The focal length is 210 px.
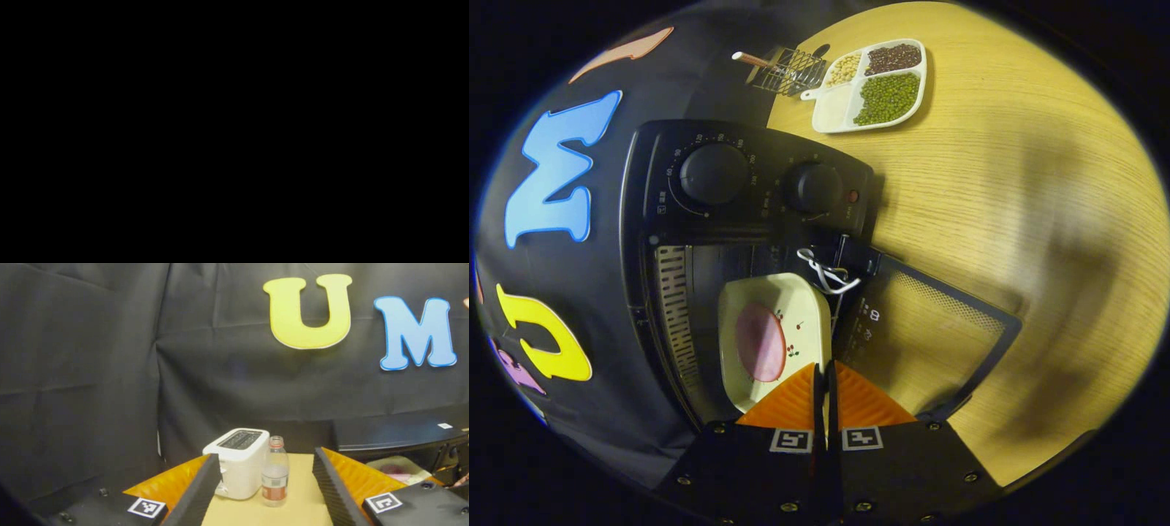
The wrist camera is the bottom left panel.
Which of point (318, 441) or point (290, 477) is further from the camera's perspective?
point (318, 441)

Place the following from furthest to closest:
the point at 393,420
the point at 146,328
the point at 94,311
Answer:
the point at 146,328 → the point at 94,311 → the point at 393,420

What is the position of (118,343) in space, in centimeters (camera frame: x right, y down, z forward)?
(-44.5, -19.6, 66.9)

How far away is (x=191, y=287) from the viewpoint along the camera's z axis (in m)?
0.841

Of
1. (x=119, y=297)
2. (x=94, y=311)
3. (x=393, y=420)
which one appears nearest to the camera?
(x=393, y=420)

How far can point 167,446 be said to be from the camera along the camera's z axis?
3.087 ft

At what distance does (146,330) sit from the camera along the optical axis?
780 millimetres

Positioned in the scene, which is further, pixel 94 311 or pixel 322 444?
pixel 322 444

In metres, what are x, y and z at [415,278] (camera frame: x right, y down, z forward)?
(0.751, -0.517, 0.470)

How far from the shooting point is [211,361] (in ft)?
2.673

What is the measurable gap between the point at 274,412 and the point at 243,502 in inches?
15.65

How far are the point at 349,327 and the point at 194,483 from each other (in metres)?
0.742

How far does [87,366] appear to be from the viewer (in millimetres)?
569

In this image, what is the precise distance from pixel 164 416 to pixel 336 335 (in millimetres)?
811

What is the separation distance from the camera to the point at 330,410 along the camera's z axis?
2.268 feet

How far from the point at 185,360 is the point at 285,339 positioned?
416 mm

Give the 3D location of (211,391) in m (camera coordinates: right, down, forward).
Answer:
(-0.092, -0.012, 0.835)

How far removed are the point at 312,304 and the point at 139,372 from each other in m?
0.741

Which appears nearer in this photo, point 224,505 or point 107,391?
point 224,505

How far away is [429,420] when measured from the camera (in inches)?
15.50

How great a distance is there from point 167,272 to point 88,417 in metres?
0.860

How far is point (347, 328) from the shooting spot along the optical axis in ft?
2.038

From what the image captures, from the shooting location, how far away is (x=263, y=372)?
755 millimetres
